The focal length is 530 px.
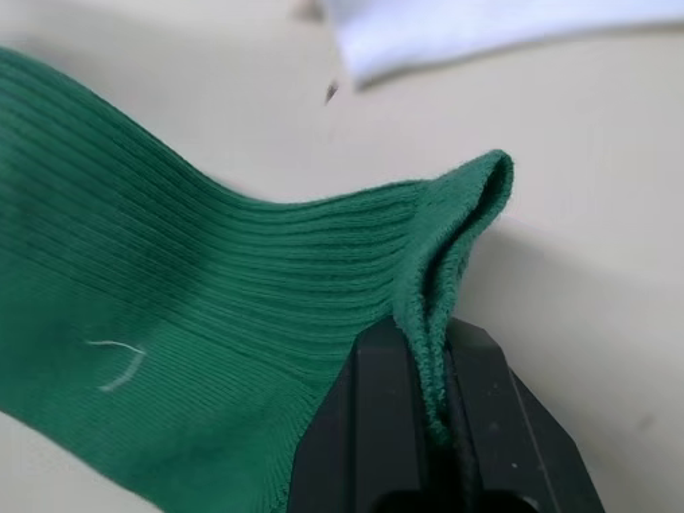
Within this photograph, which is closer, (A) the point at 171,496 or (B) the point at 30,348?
(A) the point at 171,496

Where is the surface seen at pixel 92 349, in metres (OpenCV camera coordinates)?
(-0.063, 0.024, 0.135)

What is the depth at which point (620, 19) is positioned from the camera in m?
0.15

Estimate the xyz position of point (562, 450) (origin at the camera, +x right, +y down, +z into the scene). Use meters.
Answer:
(0.026, 0.023, 0.060)

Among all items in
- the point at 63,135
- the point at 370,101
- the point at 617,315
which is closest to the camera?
the point at 617,315

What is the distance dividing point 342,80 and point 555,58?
0.06 meters

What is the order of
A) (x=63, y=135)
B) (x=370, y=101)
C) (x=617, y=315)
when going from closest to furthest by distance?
(x=617, y=315) → (x=63, y=135) → (x=370, y=101)

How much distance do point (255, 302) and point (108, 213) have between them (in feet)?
0.15

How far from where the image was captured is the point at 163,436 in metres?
0.12

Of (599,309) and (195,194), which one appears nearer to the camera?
(599,309)

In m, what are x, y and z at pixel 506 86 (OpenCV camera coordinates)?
(0.047, -0.048, 0.148)

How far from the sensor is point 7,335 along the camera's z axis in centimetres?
13.9

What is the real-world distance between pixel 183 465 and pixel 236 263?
1.88 inches

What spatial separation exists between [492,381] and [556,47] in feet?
0.40

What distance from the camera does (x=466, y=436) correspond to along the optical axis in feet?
0.20

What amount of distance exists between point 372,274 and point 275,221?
0.03 metres

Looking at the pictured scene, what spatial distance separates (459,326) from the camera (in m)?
0.08

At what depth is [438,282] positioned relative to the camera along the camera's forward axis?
0.09m

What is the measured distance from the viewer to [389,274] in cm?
11.0

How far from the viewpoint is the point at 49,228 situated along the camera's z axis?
0.449ft

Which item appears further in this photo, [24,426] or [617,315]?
[24,426]

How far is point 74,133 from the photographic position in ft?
0.44

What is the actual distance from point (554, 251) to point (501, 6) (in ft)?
0.29
